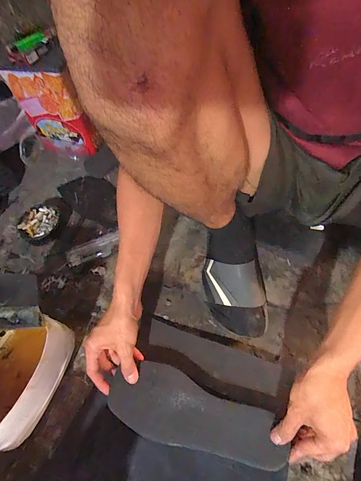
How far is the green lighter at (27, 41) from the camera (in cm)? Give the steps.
Edges: (16, 48), (44, 35)
Physical size ~ 6.5 cm
Size in pixels = sqrt((44 - 16)**2 + (48 - 35)**2) = 31 px
Focal length ~ 290 px
Depth = focal length * physical size / size in pixels = 290 * 6.5 / 31 = 60.8 cm
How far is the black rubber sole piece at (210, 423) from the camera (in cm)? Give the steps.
Edges: (110, 387), (289, 447)
Physical size ~ 27.8 cm
Size in pixels = sqrt((289 - 110)**2 + (447 - 387)**2) = 189 px
Depth = focal length * physical size / size in pixels = 290 * 27.8 / 189 = 42.7 cm
